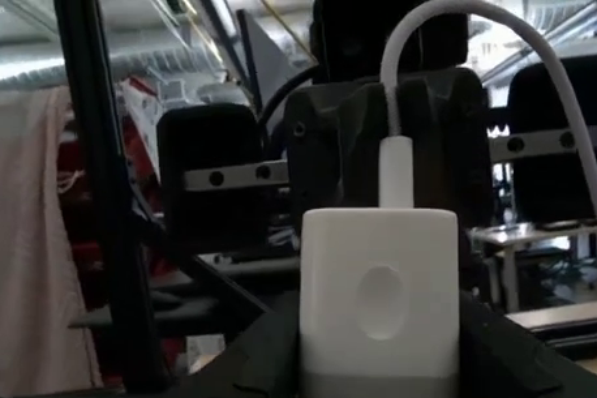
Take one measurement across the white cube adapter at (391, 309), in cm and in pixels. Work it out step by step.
Real size ≈ 3.1 cm
Opposite edges: (300, 309), (458, 309)
Size in the image = 458 − 300 = 158 px
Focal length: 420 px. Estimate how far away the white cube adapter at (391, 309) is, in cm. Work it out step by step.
Depth = focal length × real size ÷ size in the image = 420 × 3.1 ÷ 158 = 8.2 cm
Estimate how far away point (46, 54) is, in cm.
358.4
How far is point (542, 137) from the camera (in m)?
0.167
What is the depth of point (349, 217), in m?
0.087
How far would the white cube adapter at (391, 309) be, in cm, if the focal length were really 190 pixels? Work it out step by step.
Depth = focal length × real size ÷ size in the image = 190 × 3.1 ÷ 158 = 3.7 cm
